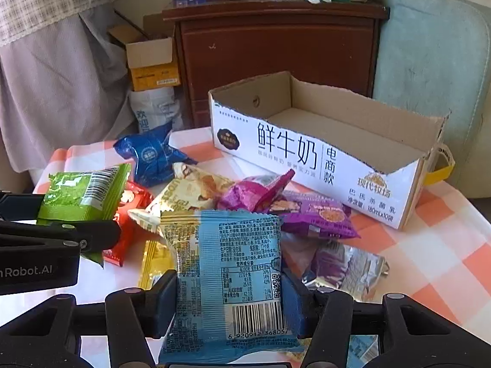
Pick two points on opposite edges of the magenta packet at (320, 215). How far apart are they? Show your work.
Real span: about 7.1 cm
Edge pixels: (269, 210), (350, 219)
Span in pixels = sqrt((350 - 269)^2 + (219 - 210)^2) = 81 px
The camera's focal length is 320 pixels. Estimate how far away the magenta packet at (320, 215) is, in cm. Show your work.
Depth = focal length * real span / span in pixels = 320 * 7.1 / 81 = 28.0 cm
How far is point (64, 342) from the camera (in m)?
0.062
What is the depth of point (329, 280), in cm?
22.2
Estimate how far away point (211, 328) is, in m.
0.120
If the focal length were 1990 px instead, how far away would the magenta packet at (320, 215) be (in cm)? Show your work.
Depth = focal length * real span / span in pixels = 1990 * 7.1 / 81 = 174.4 cm
